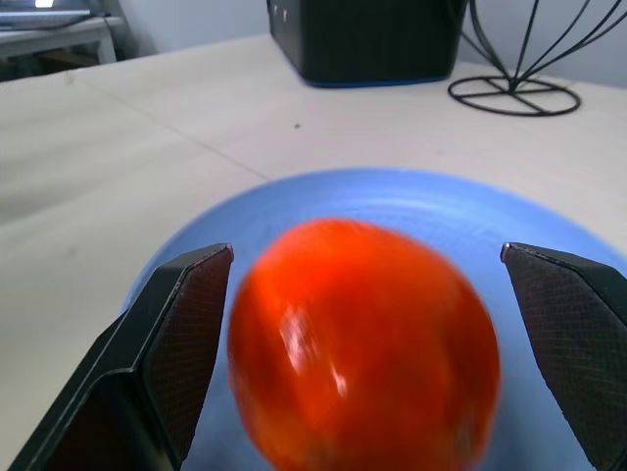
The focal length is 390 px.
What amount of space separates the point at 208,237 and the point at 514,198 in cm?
15.5

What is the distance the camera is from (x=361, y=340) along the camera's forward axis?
0.076 metres

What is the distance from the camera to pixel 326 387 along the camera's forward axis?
0.236ft

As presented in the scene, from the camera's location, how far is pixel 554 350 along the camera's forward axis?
0.079 m

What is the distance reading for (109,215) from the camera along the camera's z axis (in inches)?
9.58

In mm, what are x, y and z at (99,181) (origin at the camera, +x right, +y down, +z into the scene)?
(-155, -41, 284)

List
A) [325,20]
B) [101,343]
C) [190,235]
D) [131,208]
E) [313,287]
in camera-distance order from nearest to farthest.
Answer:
[101,343]
[313,287]
[190,235]
[131,208]
[325,20]

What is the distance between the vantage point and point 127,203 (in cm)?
25.5

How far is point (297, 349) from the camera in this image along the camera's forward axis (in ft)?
0.254

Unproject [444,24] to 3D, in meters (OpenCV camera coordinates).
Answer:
(0.150, -0.235, 0.423)

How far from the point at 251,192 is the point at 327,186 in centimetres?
4.6

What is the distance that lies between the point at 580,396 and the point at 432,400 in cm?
2.7

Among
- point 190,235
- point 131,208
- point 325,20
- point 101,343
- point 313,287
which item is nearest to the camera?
point 101,343

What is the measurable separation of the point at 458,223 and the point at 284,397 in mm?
162

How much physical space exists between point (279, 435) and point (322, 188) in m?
0.165

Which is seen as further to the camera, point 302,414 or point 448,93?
point 448,93

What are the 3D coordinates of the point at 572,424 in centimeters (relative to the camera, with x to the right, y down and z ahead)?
(5.0, 3.6, 7.3)

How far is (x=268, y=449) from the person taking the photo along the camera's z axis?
0.263 ft

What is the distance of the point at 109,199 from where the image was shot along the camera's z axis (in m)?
0.259

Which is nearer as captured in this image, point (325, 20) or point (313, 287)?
point (313, 287)

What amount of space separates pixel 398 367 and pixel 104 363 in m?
0.051

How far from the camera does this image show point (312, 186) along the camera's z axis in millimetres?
225
